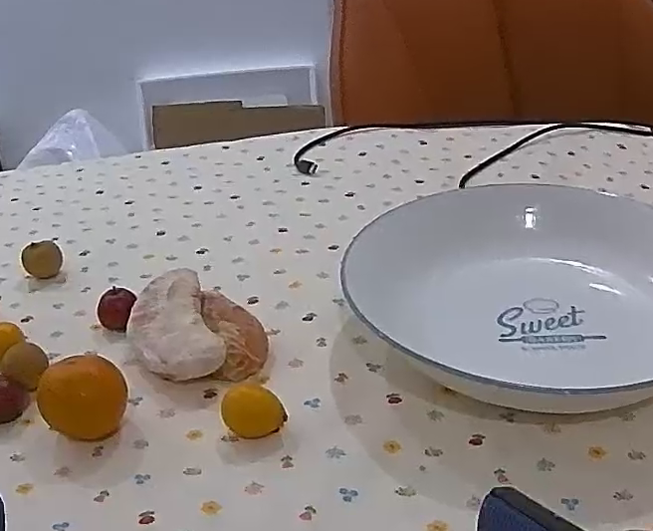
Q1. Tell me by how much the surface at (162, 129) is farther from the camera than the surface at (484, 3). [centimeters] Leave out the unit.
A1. 107

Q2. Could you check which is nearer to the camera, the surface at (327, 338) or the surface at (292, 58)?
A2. surface at (327, 338)

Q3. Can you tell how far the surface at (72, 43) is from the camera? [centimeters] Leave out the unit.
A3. 186

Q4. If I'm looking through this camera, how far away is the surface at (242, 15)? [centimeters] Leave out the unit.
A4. 180

